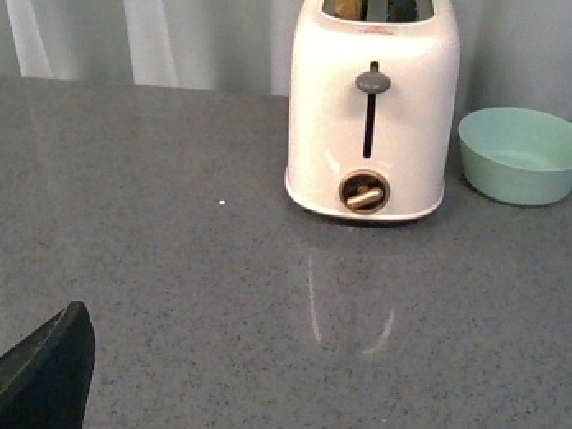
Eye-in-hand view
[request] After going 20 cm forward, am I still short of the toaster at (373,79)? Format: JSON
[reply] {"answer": true}
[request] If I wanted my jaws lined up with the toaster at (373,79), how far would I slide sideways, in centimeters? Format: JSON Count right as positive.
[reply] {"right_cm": 4.9}
